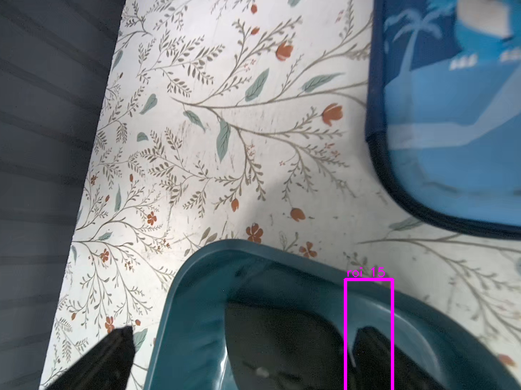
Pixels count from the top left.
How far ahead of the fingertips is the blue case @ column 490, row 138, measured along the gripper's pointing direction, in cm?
4.6 cm
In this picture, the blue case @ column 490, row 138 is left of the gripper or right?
right
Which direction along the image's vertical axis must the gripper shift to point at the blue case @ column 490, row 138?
up
